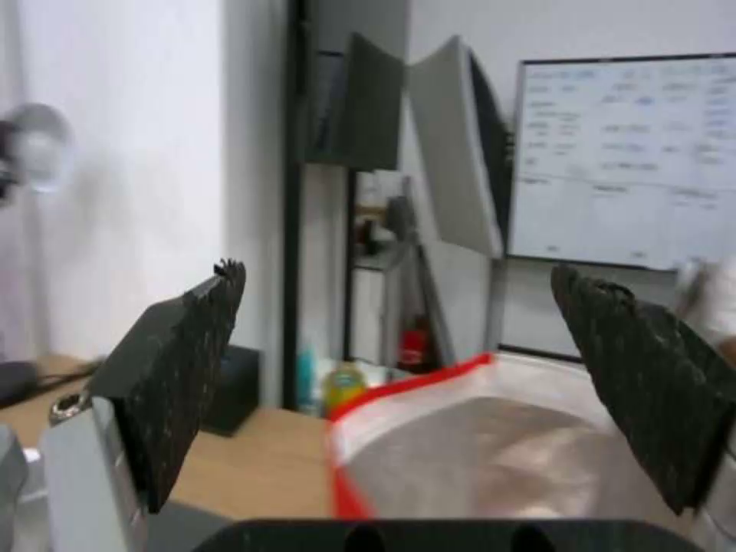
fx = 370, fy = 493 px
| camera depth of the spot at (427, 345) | 2.90 m |
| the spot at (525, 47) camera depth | 2.56 m |
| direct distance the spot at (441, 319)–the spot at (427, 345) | 0.20 m |
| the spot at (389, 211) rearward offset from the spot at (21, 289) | 1.79 m |
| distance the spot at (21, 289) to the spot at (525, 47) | 2.79 m |
